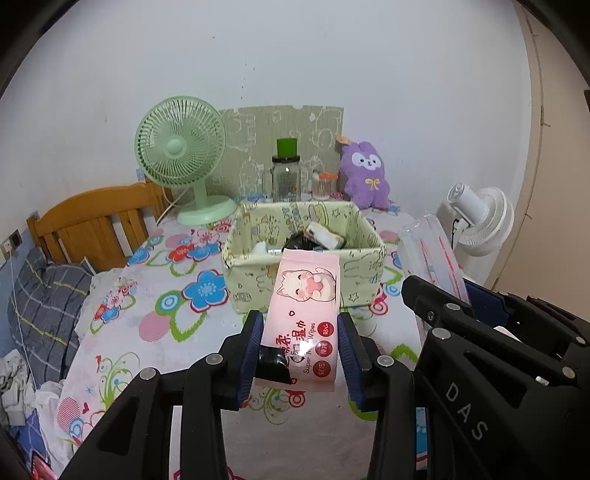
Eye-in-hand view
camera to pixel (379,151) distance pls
About 66.2 cm
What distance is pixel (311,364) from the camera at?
About 10.3 cm
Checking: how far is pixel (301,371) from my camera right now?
About 10.1 cm
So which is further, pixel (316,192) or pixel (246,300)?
Pixel (316,192)
